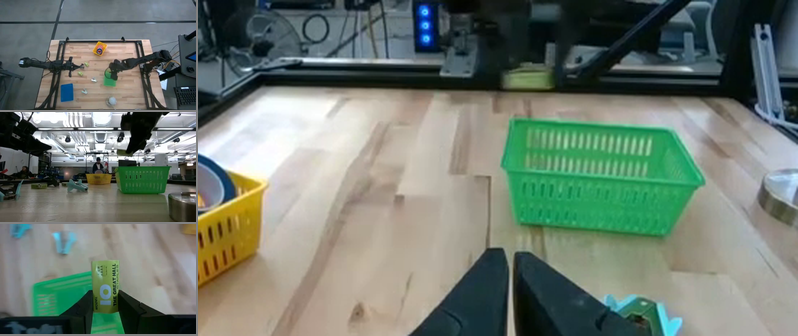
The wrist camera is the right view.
Question: Report the depth value at point (235,95). Answer in metres.
Answer: 0.619 m

Question: Point (211,262) — depth? Answer in metres.
Answer: 0.303 m

Question: Point (564,105) — depth? Answer in metres.
Answer: 0.670 m

Question: Quick one: depth of point (457,304)? Answer in metres.
Answer: 0.075 m

Question: Guess how far point (696,87) is from the lens. Answer in metres.
Answer: 0.751 m

Question: How far is point (643,152) located from point (235,95)? Answer in metres.
Answer: 0.530 m

Question: So how far away from us is point (643,152) in this picture? Answer in metres.
Answer: 0.469 m

